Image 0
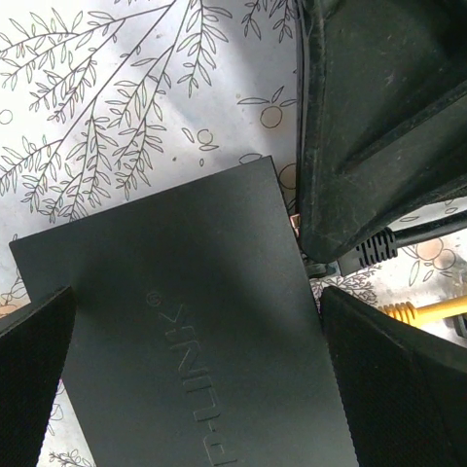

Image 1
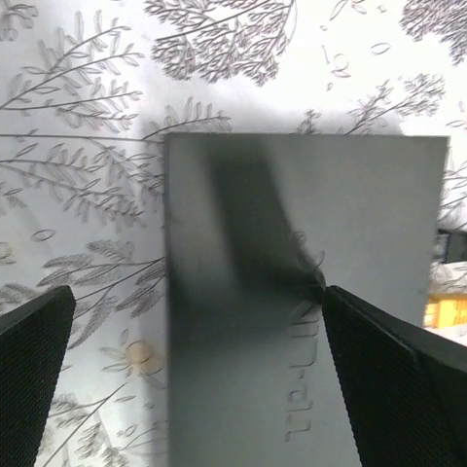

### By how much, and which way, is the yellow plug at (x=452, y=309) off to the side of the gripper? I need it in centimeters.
Right: 10.5 cm

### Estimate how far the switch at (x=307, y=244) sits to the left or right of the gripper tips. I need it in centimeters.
Right: 3.9 cm

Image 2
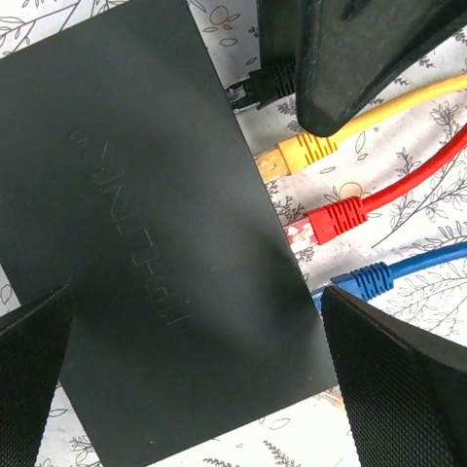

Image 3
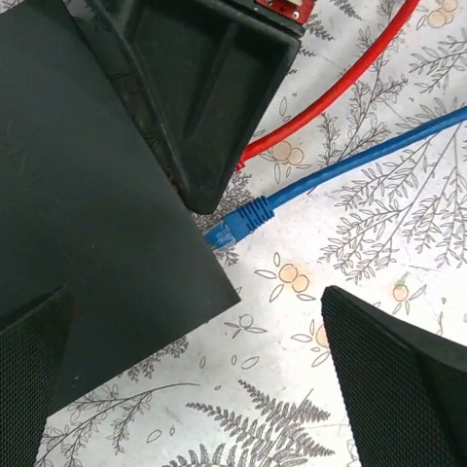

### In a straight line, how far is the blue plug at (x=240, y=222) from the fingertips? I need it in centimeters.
Roughly 5.1 cm

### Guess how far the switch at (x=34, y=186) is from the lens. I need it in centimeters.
Roughly 17.8 cm

